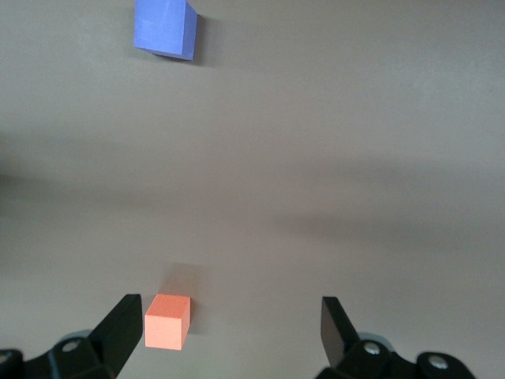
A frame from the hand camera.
(1) If the robot turned its wrist camera as little as possible so that the orange block at (167, 316) ended up dead centre, would it turn left or right?
Solution: Left.
(2) Suppose you stand behind the camera facing the same way. Which shoulder, left or right, is the orange block at (167, 316) closer to?
Solution: Left.
(3) If the screen darkens row by row starting at the top, which of the orange block at (167, 316) or the blue block at (166, 23) goes dark first?
Solution: The blue block.
(4) Is the gripper's horizontal pixel coordinate larger or smaller than the blue block at (166, 23)'s, when x is measured from the right edge of the camera image?
Solution: Smaller.
